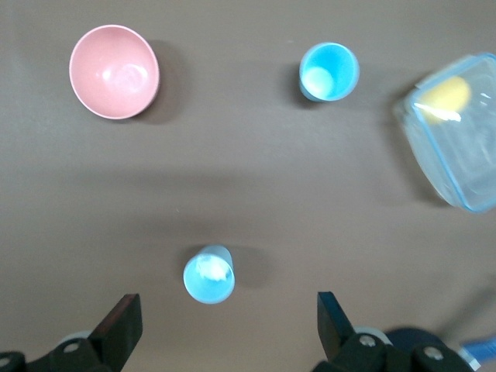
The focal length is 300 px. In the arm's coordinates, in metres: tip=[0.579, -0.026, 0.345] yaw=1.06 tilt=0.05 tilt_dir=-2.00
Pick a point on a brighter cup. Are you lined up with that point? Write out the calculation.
Brighter cup: pixel (328, 70)
Where the gripper would land: (251, 197)
Offset right in the picture ≈ 0.126 m
Offset up in the picture ≈ 0.204 m
Picture right, in the arm's axes = (cos(yaw), sin(yaw)) = (cos(1.06), sin(1.06)) = (0.489, 0.872)
Picture up, in the arm's axes = (-sin(yaw), cos(yaw)) = (-0.872, 0.489)
Move = offset right · picture right + offset up · picture up = 0.126 · (0.489, 0.872) + 0.204 · (-0.872, 0.489) = (-0.116, 0.210) m
New position = tip + move = (0.579, -0.026) + (-0.116, 0.210) = (0.463, 0.184) m
Distance to move = √((-0.116)² + 0.210²) = 0.240 m
Lined up (within 0.02 m)? 0.240 ≥ 0.02, so no
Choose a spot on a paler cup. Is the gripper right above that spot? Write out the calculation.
Paler cup: pixel (209, 275)
Where the gripper would land: (251, 197)
Offset right in the picture ≈ -0.072 m
Offset up in the picture ≈ -0.127 m
Picture right, in the arm's axes = (cos(yaw), sin(yaw)) = (cos(1.06), sin(1.06)) = (0.489, 0.872)
Picture up, in the arm's axes = (-sin(yaw), cos(yaw)) = (-0.872, 0.489)
Move = offset right · picture right + offset up · picture up = -0.072 · (0.489, 0.872) + (-0.127) · (-0.872, 0.489) = (0.076, -0.125) m
New position = tip + move = (0.579, -0.026) + (0.076, -0.125) = (0.655, -0.151) m
Distance to move = √(0.076² + (-0.125)²) = 0.146 m
Lined up (within 0.02 m)? 0.146 ≥ 0.02, so no
